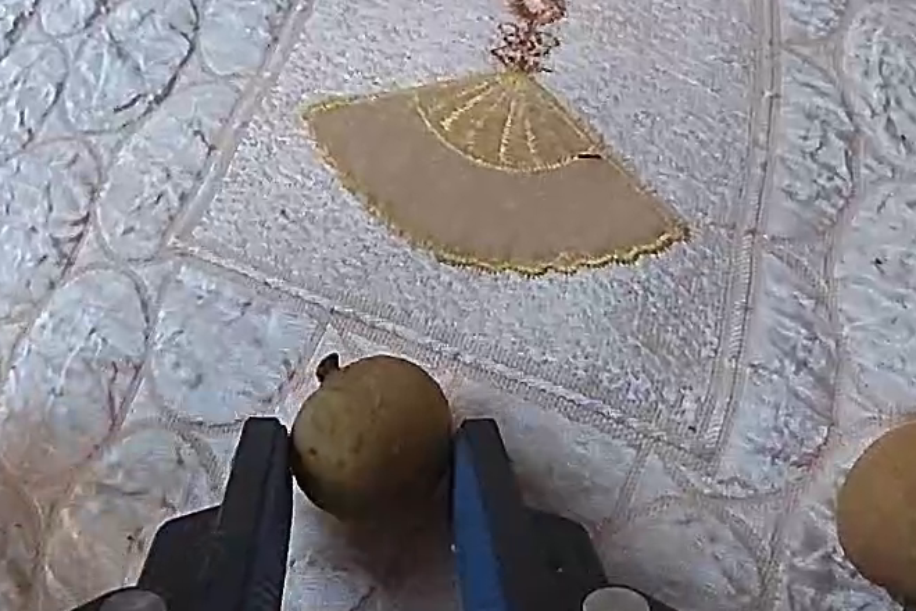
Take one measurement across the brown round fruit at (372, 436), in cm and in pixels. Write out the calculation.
Real span ≈ 2.5 cm
Opposite edges: (349, 523), (394, 355)
Apparent span = √((394 - 349)² + (523 - 355)²) = 174 px
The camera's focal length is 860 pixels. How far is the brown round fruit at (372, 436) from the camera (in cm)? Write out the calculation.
Depth = focal length · real span / apparent span = 860 · 2.5 / 174 = 12.4 cm
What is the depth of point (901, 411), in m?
0.115
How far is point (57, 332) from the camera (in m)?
0.159
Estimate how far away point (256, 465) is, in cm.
11.0
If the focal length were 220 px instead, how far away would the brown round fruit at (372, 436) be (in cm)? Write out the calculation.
Depth = focal length · real span / apparent span = 220 · 2.5 / 174 = 3.2 cm
